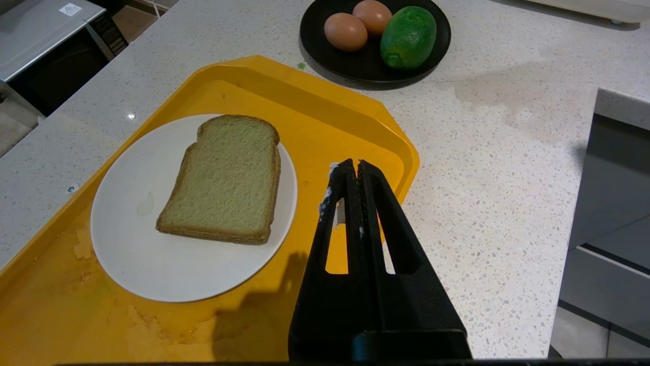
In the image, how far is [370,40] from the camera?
0.447 m

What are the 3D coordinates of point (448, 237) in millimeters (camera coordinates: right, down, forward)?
(125, 51, 332)

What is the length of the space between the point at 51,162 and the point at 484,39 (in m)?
0.580

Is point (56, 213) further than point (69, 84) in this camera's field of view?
No

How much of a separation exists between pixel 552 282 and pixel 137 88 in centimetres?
52.6

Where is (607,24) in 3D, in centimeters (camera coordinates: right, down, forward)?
(40.6, -23.4, 46.7)

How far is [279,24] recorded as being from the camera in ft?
1.586

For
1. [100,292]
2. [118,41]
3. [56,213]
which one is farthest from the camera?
[118,41]

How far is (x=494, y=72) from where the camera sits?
1.419 ft

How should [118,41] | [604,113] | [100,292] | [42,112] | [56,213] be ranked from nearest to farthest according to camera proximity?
[100,292]
[56,213]
[604,113]
[42,112]
[118,41]

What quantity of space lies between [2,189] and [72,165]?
0.076 metres

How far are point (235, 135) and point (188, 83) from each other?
11.9 centimetres

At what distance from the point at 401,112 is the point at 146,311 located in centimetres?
34.8

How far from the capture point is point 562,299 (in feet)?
3.251

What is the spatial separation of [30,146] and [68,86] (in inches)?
51.56

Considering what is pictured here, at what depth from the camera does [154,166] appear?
0.356 meters

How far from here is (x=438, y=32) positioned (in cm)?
44.8

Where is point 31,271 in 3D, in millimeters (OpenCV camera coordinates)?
(-286, 82, 316)

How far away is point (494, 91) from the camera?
0.417m

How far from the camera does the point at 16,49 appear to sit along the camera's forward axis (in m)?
1.277

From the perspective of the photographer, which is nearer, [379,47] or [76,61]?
[379,47]

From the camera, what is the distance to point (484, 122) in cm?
39.6

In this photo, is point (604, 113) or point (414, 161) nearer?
point (414, 161)
